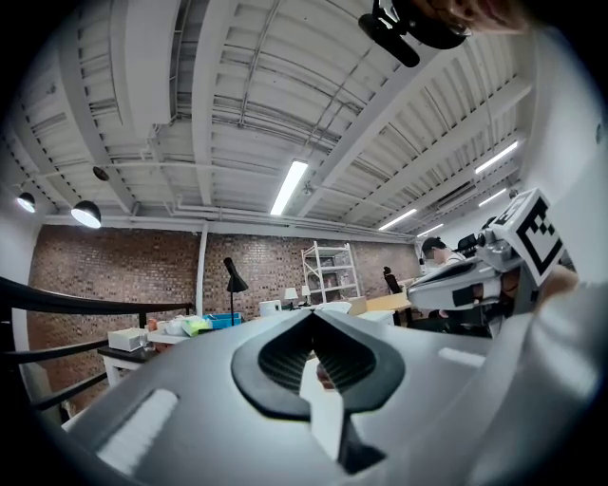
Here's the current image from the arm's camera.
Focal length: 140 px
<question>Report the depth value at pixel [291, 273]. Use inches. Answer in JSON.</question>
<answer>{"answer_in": 122.9}</answer>
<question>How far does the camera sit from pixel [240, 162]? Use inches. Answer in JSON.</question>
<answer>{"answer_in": 78.9}</answer>
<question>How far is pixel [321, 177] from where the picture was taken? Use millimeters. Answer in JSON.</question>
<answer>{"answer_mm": 2298}</answer>
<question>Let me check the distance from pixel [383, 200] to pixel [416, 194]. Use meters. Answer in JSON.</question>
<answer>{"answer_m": 1.326}</answer>
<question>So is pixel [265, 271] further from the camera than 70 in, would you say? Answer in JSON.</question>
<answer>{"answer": true}</answer>
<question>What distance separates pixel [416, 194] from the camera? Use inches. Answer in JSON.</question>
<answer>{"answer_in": 133.1}</answer>
